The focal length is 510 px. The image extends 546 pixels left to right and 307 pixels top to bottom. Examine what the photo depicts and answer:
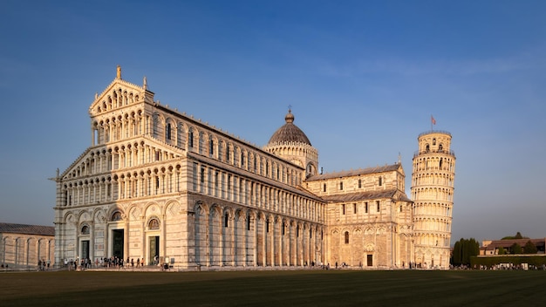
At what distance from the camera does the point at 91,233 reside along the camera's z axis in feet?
204

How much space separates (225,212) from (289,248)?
18.1 metres

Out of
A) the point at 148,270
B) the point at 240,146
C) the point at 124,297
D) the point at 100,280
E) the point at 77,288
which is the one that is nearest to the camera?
the point at 124,297

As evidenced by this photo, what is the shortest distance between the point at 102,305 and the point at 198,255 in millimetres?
40113

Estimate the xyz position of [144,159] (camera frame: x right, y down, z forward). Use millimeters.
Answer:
(-14817, 653, 58969)

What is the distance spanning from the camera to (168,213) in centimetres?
5578

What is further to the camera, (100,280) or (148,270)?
(148,270)

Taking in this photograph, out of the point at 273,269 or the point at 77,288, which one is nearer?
the point at 77,288

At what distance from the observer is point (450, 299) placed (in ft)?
62.1

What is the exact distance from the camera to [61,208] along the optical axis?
6594cm

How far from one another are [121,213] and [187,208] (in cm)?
1103

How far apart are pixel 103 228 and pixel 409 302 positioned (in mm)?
50698

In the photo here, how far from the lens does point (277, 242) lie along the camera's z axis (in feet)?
237

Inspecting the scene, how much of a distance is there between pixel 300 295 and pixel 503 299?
778cm

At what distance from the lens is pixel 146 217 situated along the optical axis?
5784 centimetres

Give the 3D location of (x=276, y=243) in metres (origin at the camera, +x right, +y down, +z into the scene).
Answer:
(0.43, 12.66, 71.81)

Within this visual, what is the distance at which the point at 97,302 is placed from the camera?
53.6 ft

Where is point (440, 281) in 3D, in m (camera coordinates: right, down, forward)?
(10.52, 8.01, 32.09)

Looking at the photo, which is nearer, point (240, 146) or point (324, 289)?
point (324, 289)

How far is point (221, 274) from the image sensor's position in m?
40.6

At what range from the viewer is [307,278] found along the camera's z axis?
1329 inches

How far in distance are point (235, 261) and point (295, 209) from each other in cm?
1976

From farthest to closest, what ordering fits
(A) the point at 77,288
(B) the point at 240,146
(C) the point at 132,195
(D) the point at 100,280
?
(B) the point at 240,146 → (C) the point at 132,195 → (D) the point at 100,280 → (A) the point at 77,288
